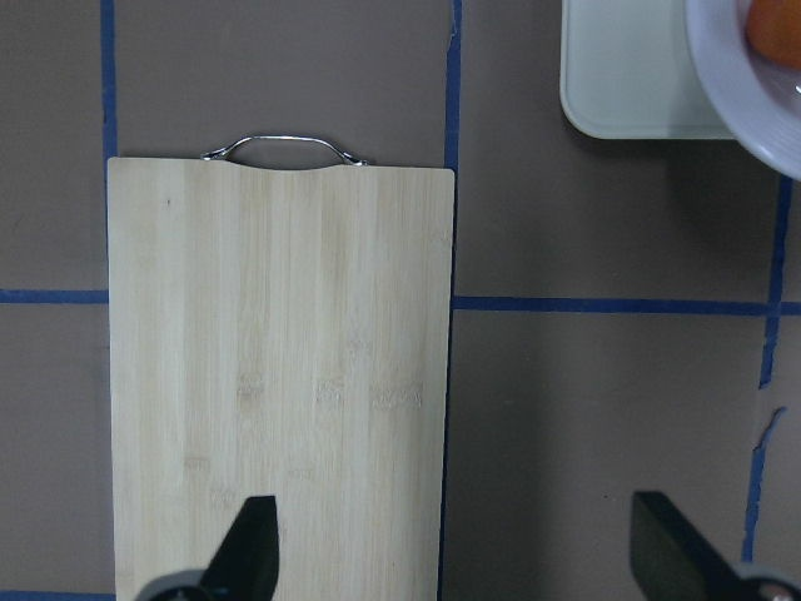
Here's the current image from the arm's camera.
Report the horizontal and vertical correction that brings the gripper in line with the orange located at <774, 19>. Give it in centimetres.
right by 19.9 cm, then up by 20.0 cm
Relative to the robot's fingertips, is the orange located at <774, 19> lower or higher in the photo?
higher
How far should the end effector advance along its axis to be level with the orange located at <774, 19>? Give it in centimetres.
19.7 cm
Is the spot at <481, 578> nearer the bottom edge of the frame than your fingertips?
yes
